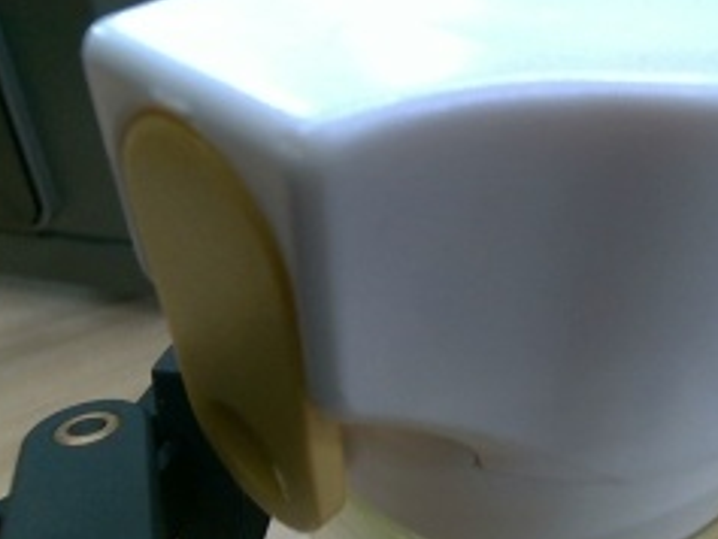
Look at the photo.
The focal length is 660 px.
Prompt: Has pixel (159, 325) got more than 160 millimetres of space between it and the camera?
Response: yes

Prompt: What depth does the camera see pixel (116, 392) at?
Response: 227 millimetres

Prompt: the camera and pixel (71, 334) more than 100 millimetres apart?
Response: yes

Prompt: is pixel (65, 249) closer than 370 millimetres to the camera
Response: yes

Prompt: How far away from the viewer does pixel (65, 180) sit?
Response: 217 millimetres

